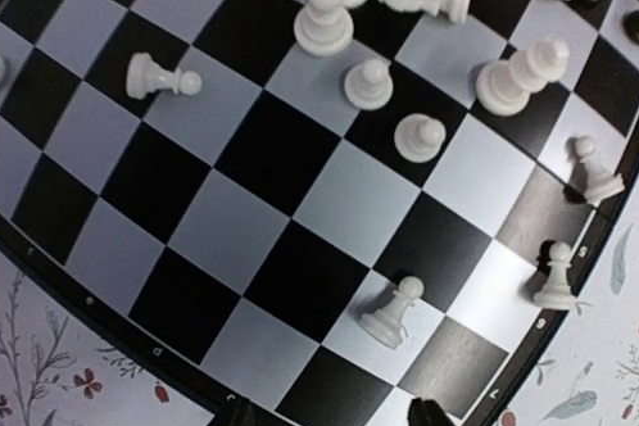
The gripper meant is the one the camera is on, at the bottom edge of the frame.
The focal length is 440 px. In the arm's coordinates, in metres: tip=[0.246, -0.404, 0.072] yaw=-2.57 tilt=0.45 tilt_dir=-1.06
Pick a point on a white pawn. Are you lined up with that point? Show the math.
White pawn: pixel (388, 311)
Going straight down, the gripper lands at: (327, 349)
Offset right in the image ≈ 0.019 m
Offset up in the image ≈ 0.014 m
Image right, in the arm's axes = (cos(yaw), sin(yaw)) = (cos(-2.57), sin(-2.57)) = (-0.841, -0.541)
Image up, in the arm's axes = (-sin(yaw), cos(yaw)) = (0.541, -0.841)
Move = offset right × image right + offset up × image up = 0.019 × (-0.841, -0.541) + 0.014 × (0.541, -0.841) = (-0.008, -0.022) m
Goal = tip + move = (0.246, -0.404) + (-0.008, -0.022) = (0.238, -0.426) m
Length of the move = √((-0.008)² + (-0.022)²) = 0.023 m
Lined up (within 0.02 m)? 0.023 ≥ 0.02, so no
